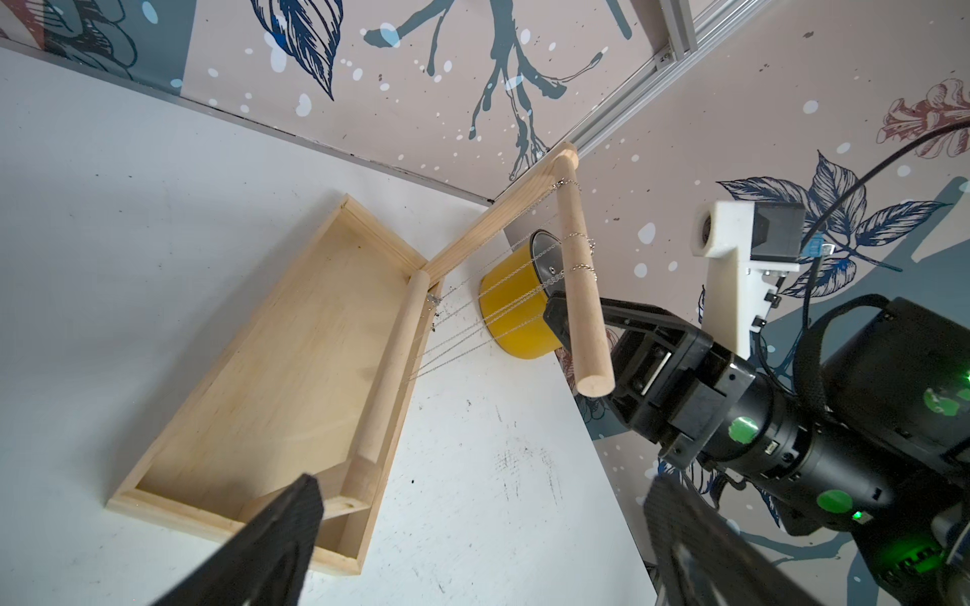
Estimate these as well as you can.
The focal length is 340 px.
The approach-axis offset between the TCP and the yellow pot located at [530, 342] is 36 centimetres.
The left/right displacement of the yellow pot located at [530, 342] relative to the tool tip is 7 centimetres right.
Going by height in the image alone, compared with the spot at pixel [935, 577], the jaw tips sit higher.
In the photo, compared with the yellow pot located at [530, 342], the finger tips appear lower.
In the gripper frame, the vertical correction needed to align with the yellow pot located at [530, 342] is 20 centimetres down.
